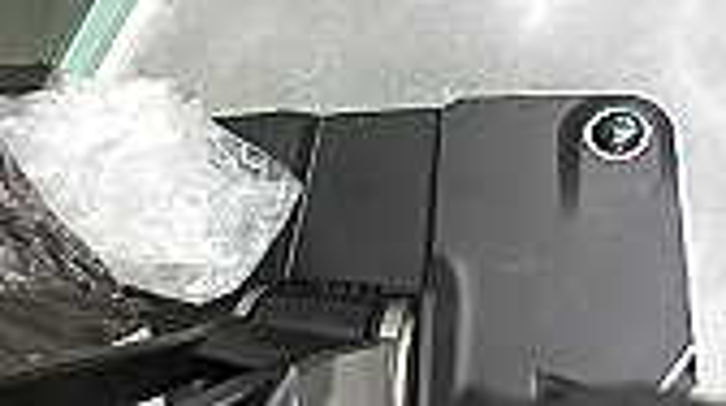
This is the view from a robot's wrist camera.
**Question:** Say the depth of the point at x=503, y=32.
**Answer:** 74.0cm

**Question:** Out of the point at x=28, y=144 and the point at x=512, y=235, which is closer in?
**Answer:** the point at x=28, y=144

**Question:** What is the depth value of the point at x=624, y=265?
**Answer:** 35.8cm

**Question:** How much farther from the camera is the point at x=602, y=79 than the point at x=546, y=326?
**Answer:** 29.8cm

